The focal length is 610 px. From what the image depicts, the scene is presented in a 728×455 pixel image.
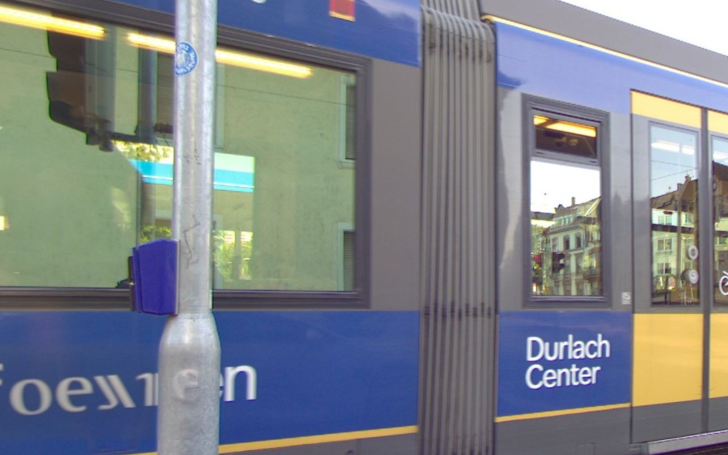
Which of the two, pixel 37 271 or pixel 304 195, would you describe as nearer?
pixel 37 271

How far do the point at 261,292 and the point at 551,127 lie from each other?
208cm

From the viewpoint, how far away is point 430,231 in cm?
350

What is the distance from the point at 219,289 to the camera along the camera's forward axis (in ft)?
9.69

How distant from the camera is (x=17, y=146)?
3166 mm

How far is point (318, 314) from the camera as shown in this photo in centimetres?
312

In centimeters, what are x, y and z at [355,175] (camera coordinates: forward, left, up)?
(334, 3, 26)

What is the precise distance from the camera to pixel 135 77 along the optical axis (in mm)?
1762

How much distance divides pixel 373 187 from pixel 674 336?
2453 millimetres

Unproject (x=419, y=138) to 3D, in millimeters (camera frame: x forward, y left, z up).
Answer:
(3517, -318, 478)

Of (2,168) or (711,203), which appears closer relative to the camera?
(2,168)

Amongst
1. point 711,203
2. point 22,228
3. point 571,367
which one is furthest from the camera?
point 711,203

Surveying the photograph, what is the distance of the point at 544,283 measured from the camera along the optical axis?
3.74 m

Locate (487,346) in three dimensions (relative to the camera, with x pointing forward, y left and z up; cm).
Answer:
(346, -71, -66)

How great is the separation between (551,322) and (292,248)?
5.46 feet

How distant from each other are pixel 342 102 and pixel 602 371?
2303 millimetres

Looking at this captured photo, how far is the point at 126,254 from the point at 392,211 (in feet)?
6.37

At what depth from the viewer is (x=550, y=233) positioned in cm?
369

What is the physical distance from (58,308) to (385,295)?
4.92ft

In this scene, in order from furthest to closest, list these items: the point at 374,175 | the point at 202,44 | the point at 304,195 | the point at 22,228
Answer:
the point at 374,175 → the point at 304,195 → the point at 22,228 → the point at 202,44

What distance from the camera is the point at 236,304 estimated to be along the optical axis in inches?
117

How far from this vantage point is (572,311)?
12.1 feet

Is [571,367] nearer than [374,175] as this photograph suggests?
No
